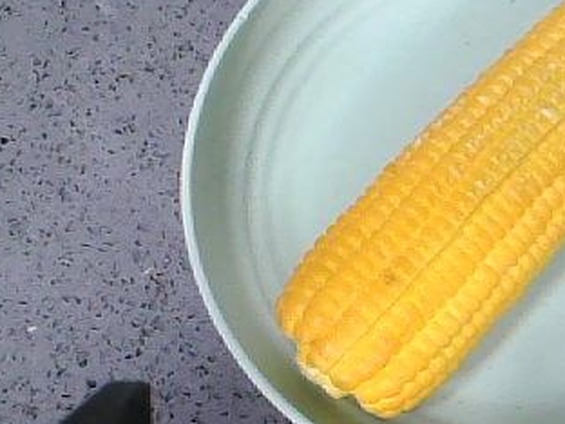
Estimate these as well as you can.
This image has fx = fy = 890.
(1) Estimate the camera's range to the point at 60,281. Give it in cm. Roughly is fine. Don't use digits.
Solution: Twenty-nine centimetres.
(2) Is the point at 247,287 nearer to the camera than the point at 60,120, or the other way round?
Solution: The point at 247,287.
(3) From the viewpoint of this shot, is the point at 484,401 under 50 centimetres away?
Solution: Yes.
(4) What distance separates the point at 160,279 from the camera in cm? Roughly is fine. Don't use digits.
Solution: Twenty-eight centimetres.
